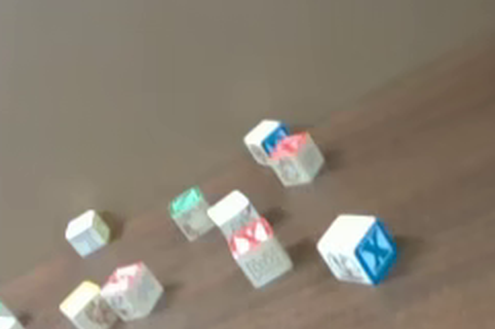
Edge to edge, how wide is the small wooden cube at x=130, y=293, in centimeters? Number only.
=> 4.2
